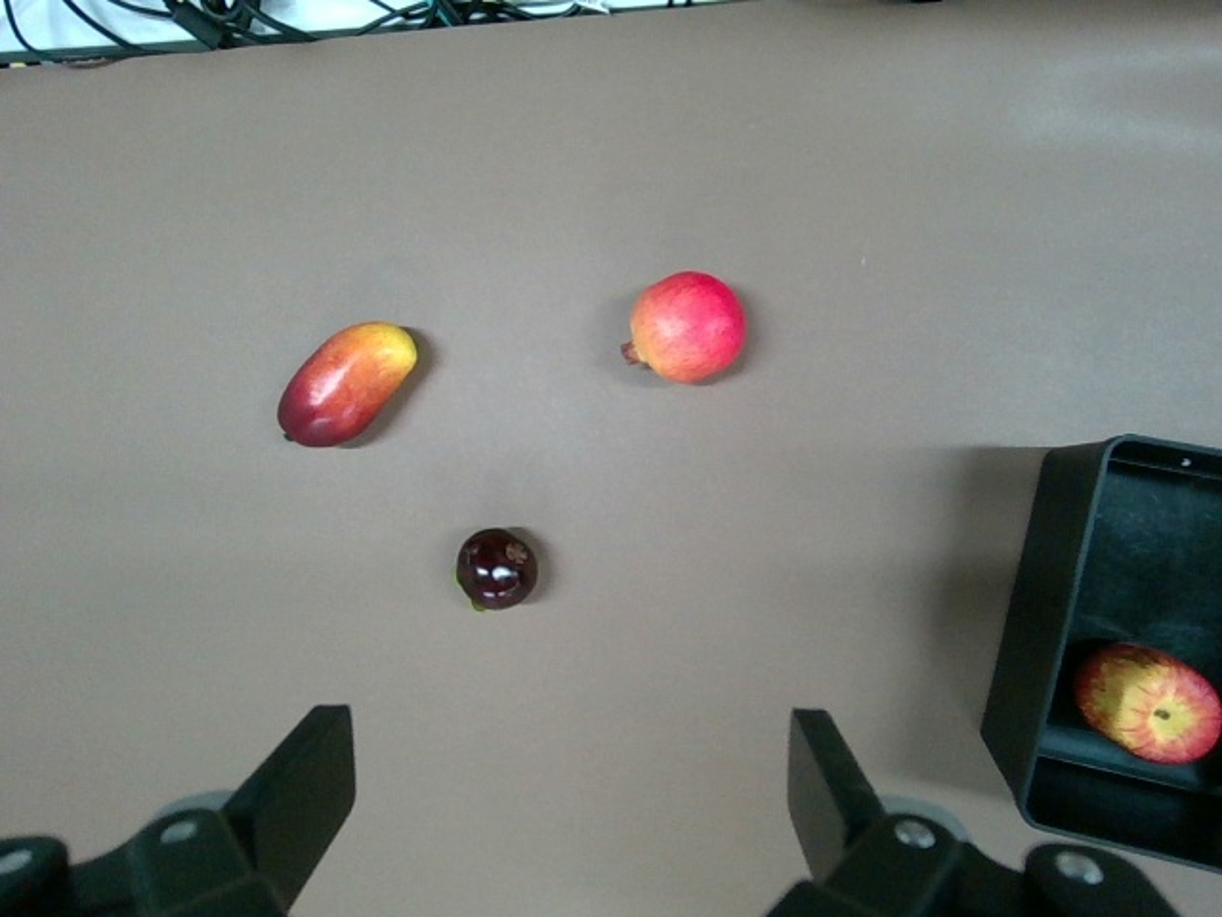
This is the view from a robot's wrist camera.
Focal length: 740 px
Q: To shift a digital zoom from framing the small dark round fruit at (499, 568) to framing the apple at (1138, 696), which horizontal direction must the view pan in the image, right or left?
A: Right
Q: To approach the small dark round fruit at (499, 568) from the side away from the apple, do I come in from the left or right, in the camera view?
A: Left
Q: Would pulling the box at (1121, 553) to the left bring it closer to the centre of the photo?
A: Yes
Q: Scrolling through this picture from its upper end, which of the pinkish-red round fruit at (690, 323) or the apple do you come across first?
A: The pinkish-red round fruit
